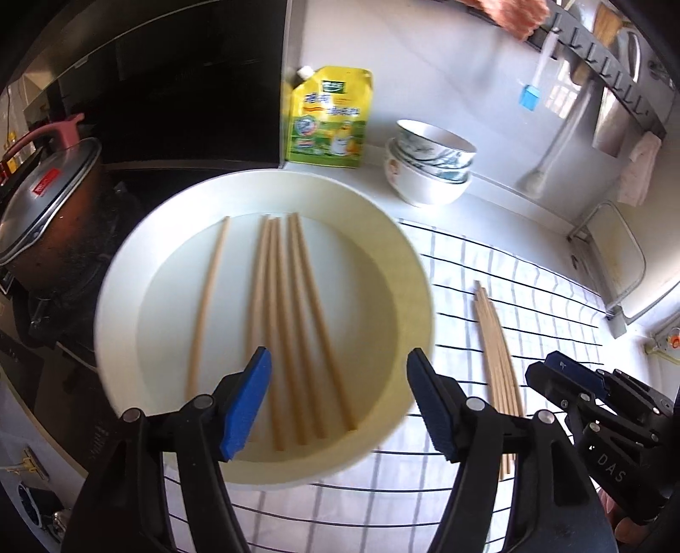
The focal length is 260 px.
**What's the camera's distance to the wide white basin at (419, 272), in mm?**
about 215 mm

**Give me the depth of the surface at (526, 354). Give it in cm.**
about 27.2 cm

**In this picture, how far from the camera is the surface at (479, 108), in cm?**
about 30.9 cm

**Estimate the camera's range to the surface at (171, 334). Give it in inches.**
about 8.0 in

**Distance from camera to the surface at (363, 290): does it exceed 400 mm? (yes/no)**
no

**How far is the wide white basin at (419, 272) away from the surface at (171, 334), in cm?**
about 23.1 cm

